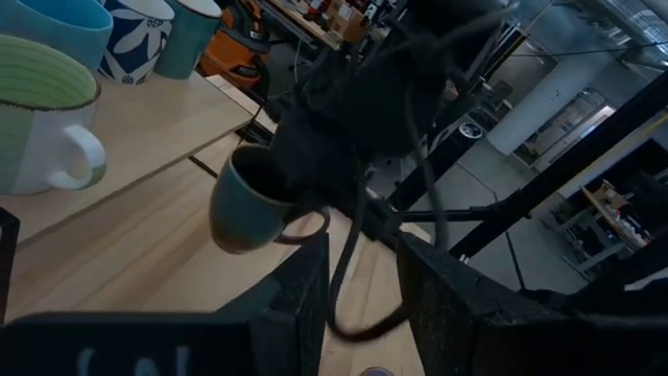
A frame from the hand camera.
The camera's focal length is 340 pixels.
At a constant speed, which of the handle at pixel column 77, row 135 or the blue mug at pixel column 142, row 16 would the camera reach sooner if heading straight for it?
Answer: The handle.
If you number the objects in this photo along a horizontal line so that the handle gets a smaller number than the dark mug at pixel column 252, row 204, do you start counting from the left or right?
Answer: Left.
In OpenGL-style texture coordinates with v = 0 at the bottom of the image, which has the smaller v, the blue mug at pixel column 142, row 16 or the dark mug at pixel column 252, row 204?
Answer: The dark mug.
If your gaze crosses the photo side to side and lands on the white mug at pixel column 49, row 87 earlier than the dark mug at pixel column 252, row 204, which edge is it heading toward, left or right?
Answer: Right.
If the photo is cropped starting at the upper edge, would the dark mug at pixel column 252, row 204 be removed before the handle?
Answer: No.
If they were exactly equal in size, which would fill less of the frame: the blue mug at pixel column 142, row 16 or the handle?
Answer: The blue mug.
